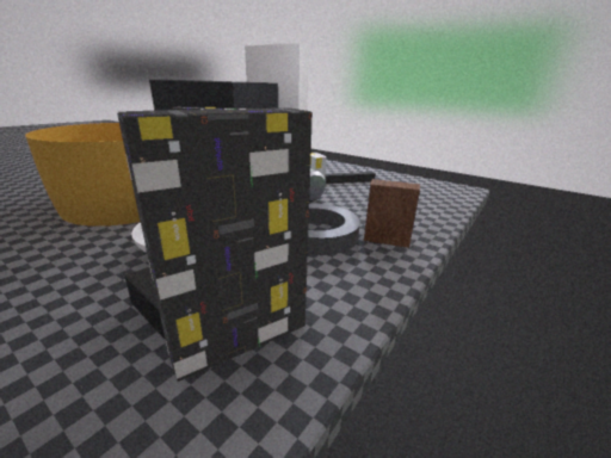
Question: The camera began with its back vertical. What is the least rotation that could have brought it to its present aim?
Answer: 25°.

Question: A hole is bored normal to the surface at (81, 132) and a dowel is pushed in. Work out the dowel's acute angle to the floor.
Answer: 0°.

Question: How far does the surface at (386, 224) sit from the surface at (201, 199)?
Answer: 27 cm.

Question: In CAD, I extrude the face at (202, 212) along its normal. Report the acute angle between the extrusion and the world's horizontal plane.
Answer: 0°.

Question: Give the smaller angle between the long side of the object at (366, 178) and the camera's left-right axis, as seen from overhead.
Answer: 15°.

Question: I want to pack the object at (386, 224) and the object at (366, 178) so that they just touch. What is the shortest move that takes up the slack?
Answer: 23 cm.

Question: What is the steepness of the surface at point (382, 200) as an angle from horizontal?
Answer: 90°.

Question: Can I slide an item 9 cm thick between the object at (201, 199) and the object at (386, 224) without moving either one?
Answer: Yep.

